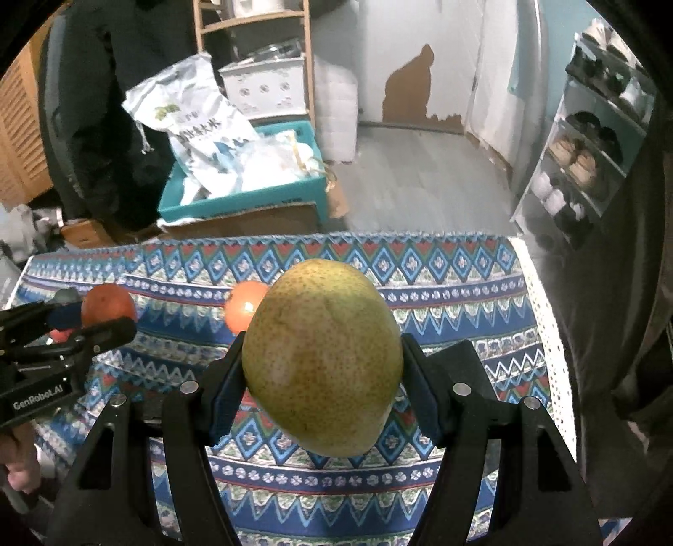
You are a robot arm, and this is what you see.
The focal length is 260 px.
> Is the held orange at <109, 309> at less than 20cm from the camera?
Yes.
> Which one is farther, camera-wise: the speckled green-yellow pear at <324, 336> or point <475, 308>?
Point <475, 308>.
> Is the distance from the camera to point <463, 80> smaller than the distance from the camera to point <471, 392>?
No.
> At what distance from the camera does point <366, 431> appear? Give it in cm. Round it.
About 8cm.
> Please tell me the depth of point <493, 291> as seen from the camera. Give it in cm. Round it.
About 29cm.
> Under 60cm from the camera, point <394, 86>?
No.
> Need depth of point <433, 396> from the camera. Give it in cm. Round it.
About 7cm.
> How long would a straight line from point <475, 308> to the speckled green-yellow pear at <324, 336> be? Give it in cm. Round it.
About 28cm.
